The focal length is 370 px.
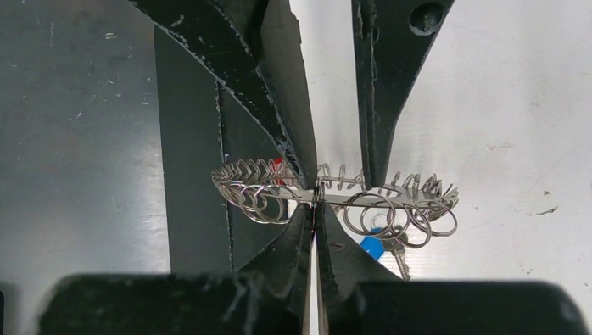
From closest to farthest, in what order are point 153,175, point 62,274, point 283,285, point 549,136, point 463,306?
point 463,306 → point 283,285 → point 549,136 → point 153,175 → point 62,274

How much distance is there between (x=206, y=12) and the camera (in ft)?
0.26

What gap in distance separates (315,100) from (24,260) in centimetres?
36.8

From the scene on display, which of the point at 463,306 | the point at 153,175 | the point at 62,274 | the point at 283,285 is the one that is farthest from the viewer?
the point at 62,274

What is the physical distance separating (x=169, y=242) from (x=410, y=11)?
0.36 metres

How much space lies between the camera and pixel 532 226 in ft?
1.00

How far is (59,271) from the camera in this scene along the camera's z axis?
1.349 feet

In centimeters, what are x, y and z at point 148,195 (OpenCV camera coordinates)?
(-15.1, 2.9, 38.5)

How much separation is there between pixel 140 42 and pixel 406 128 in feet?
0.92

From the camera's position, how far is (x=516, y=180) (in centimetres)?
30.8

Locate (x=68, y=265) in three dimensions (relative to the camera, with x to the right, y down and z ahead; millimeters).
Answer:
(-246, 106, 408)

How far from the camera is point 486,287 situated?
0.104 feet

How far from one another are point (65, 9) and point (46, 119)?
0.12 metres

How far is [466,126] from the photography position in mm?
315

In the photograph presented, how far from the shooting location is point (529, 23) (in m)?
0.30

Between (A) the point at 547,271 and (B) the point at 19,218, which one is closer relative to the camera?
(A) the point at 547,271

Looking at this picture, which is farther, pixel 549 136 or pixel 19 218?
pixel 19 218

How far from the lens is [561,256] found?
30.1 centimetres

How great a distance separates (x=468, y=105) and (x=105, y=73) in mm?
361

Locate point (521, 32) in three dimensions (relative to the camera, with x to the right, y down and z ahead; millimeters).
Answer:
(195, -117, 303)

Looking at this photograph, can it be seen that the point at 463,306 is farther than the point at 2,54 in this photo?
No

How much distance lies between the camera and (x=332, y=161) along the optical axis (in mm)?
342

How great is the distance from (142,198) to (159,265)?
0.236 feet
